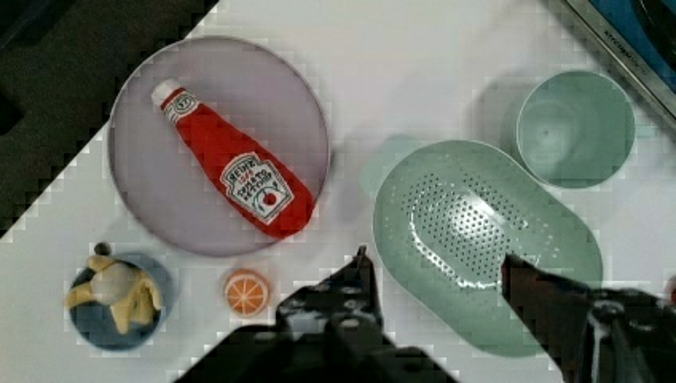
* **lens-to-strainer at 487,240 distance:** 22.2 in.
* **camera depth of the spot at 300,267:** 23.1 in.
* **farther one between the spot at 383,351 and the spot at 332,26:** The spot at 332,26.
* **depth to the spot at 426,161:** 21.5 in.
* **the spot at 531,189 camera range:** 20.9 in.
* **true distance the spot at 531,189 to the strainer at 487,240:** 3.1 in.
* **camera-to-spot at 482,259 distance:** 22.2 in.
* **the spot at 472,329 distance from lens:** 21.1 in.
